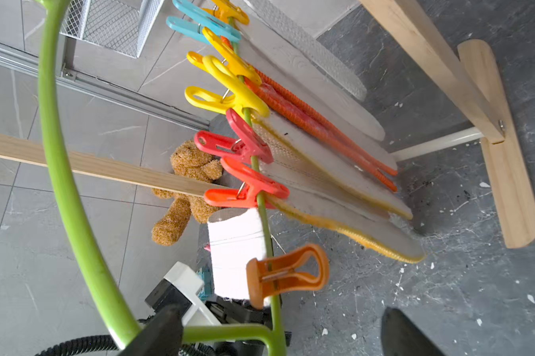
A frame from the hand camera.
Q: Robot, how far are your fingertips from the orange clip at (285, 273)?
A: 5.4 cm
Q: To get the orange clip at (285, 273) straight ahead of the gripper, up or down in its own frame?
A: down
